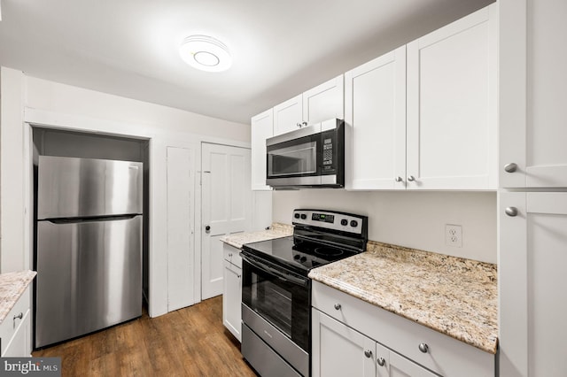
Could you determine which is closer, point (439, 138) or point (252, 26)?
point (439, 138)

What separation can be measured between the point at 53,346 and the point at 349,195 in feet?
9.62

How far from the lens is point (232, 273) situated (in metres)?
2.14

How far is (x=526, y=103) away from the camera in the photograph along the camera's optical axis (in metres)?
0.72

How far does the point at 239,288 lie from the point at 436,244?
5.11 ft

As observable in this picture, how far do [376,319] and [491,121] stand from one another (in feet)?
3.25

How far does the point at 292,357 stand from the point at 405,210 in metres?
1.22

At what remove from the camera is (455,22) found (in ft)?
3.57

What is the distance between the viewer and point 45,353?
6.53ft

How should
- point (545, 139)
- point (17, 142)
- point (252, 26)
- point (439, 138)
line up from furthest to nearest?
point (17, 142) → point (252, 26) → point (439, 138) → point (545, 139)

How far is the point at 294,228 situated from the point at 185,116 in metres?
1.94

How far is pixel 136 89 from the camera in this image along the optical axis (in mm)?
2254

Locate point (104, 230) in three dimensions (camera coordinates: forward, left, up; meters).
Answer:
(2.32, 1.76, -0.42)

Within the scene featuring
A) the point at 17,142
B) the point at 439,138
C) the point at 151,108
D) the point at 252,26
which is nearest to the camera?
the point at 439,138

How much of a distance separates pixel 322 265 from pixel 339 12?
145 cm

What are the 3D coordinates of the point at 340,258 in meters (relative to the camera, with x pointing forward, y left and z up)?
(1.64, -0.40, -0.49)

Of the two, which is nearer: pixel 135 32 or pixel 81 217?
pixel 135 32

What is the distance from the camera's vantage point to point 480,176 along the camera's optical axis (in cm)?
102

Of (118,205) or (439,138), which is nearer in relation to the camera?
(439,138)

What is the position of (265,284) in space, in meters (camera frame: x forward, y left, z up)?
(1.72, 0.13, -0.71)

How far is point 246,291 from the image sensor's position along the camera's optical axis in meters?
1.91

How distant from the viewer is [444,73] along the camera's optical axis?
113 cm

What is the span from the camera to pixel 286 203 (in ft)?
8.84
